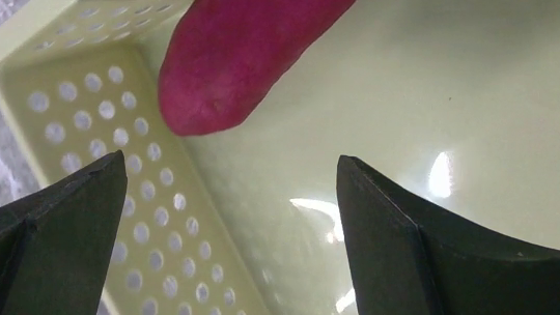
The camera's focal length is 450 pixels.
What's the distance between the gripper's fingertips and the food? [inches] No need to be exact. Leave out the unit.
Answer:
2
